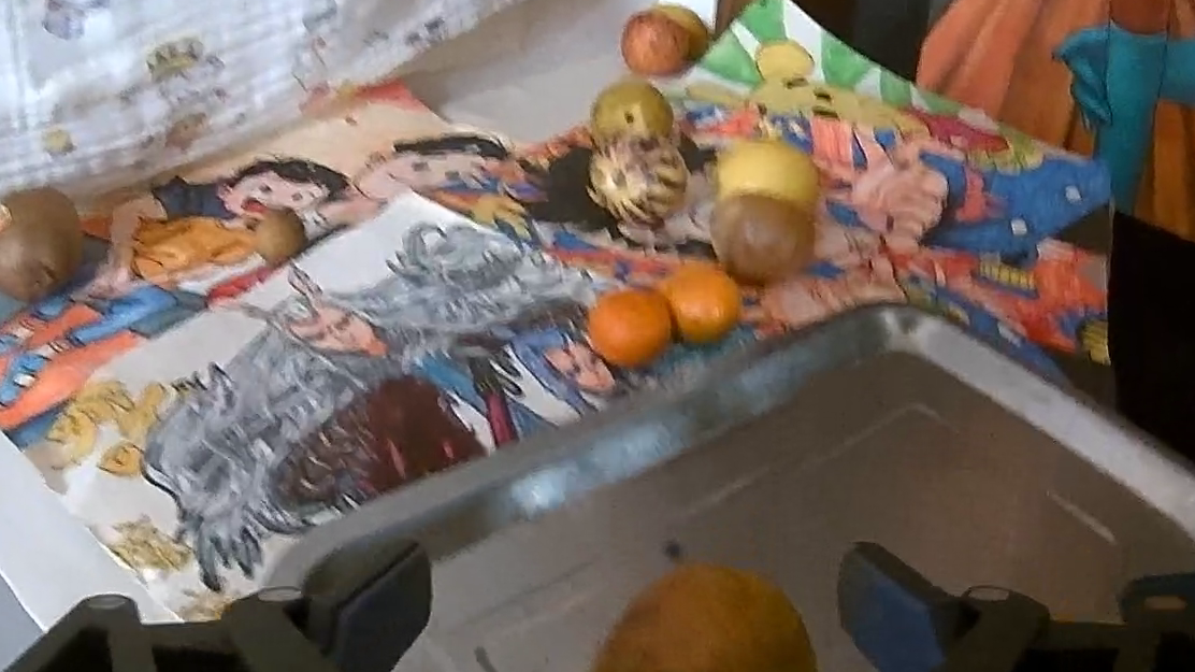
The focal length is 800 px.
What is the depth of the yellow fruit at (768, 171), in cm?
44.3
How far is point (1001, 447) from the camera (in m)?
0.292
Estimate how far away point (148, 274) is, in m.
0.346
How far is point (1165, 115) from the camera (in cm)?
74.3
